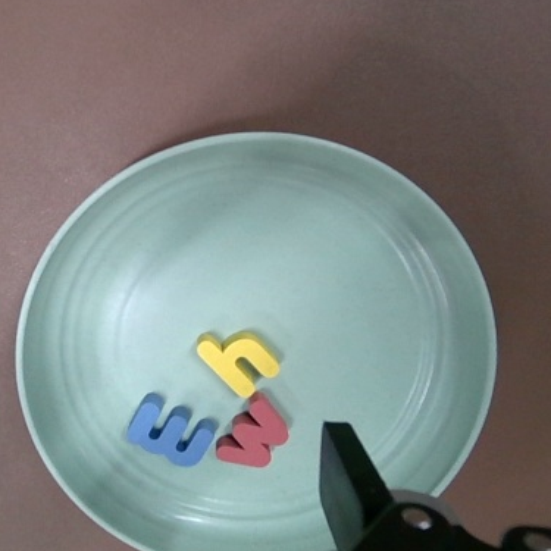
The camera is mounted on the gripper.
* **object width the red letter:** 3 cm
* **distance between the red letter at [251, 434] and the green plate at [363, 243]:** 10 cm
